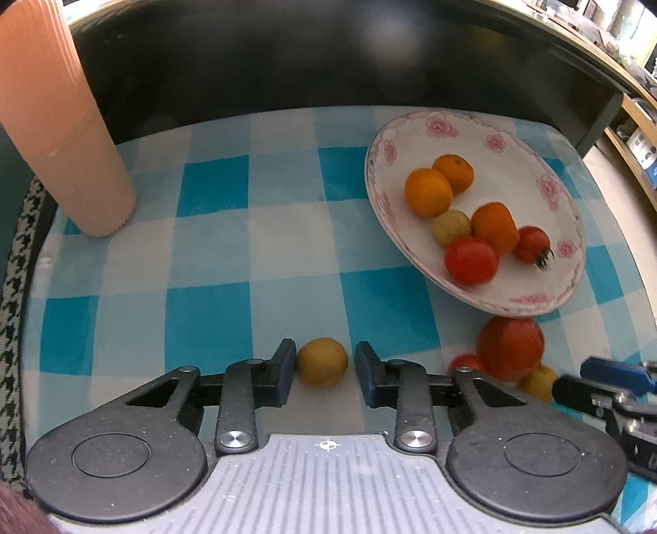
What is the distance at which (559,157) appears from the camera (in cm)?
26.4

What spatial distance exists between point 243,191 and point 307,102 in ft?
0.36

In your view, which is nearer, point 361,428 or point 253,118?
point 361,428

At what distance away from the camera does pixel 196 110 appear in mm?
231

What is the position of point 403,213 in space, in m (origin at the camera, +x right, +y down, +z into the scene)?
(0.051, -0.044, 0.199)

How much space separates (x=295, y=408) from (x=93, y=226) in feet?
0.62

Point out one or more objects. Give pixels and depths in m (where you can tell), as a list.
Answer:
- checked cloth [214, 254]: 0.193 m
- plate [493, 164]: 0.231 m
- small yellow-brown fruit [322, 361]: 0.142 m
- pink ribbed cylinder [62, 123]

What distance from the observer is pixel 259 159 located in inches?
9.10

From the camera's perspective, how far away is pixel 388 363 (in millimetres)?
112

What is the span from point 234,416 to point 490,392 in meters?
0.08

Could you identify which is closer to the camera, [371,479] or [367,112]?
[371,479]

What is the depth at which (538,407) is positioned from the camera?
0.211ft

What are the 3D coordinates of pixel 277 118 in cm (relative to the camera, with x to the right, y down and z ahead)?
(-4.5, -14.5, 24.8)

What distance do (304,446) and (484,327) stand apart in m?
0.14

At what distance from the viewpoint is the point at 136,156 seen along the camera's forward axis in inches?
9.01

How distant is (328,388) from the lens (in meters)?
0.16

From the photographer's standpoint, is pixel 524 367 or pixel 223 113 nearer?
pixel 524 367

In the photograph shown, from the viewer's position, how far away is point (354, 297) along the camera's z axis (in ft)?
0.61
